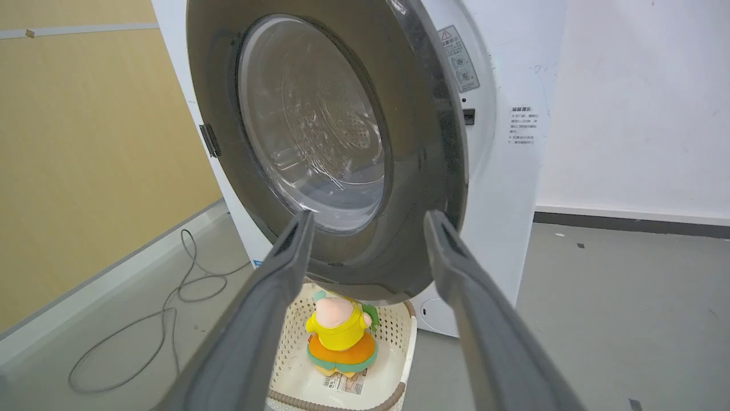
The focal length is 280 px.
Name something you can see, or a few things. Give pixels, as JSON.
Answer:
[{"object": "door", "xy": [416, 171]}]

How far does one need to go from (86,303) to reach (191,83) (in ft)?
2.816

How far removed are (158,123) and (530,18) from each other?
3.763 ft

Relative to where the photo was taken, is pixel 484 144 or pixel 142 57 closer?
pixel 484 144

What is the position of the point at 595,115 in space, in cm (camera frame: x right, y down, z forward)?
(60.5, -23.7, 71.2)

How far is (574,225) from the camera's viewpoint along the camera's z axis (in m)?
0.864

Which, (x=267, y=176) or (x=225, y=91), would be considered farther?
(x=267, y=176)

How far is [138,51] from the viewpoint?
0.880 m

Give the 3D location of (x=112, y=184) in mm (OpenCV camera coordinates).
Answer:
(-818, -67, 873)

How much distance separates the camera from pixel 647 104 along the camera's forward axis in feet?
2.161

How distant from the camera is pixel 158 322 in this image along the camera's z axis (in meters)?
0.766

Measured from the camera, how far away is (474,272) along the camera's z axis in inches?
3.21

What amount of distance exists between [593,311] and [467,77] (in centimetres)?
61.9

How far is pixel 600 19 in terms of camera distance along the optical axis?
0.616 metres

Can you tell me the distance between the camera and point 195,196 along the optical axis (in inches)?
44.79

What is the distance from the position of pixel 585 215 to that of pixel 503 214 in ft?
2.100

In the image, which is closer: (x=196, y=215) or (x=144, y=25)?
(x=144, y=25)

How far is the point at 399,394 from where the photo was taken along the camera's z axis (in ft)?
1.277
